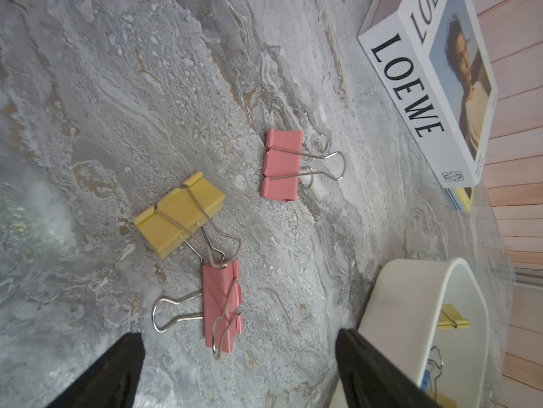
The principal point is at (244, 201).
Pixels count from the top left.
Give the position of the marble in the camera frame (x right, y down, z forward), in centimeters.
=> -8.4, -5.3, 12.1
camera frame (x right, y down, z forward): where is the white LOEWE book relative to the fingertip point, in centimeters?
=> 18.4, -21.2, 13.6
